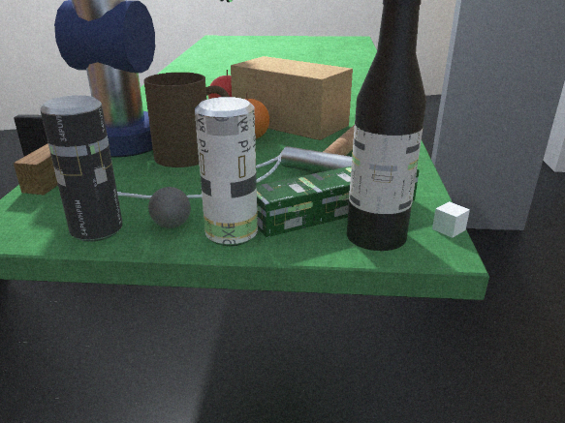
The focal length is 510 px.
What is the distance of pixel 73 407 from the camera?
1257mm

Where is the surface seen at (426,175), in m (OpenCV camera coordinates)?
(0.183, -0.045, 0.655)

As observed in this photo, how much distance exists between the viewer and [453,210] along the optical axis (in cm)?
51.6

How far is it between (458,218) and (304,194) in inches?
6.06

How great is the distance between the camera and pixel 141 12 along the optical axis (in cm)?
67.9

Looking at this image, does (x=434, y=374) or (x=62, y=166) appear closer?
(x=62, y=166)

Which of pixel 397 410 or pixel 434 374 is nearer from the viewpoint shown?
pixel 397 410

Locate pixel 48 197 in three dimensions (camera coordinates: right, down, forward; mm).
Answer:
(-274, -16, 597)

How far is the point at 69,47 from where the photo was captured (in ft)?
2.185

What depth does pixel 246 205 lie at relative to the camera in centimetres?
48.3

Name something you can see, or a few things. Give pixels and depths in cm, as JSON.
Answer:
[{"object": "bottle", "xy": [389, 126], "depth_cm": 43.7}, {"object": "ball", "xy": [169, 207], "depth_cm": 50.5}, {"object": "mug", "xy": [175, 115], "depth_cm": 64.8}, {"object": "can", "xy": [82, 166], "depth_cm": 46.8}]

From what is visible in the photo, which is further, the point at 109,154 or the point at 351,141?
the point at 351,141

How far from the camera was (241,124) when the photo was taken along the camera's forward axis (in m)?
0.445

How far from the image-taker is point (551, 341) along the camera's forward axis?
148.9 cm

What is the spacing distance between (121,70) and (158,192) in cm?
25.6

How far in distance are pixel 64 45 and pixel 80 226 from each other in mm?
297

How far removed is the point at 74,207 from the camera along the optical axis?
0.486m

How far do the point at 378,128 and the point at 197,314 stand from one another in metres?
1.269
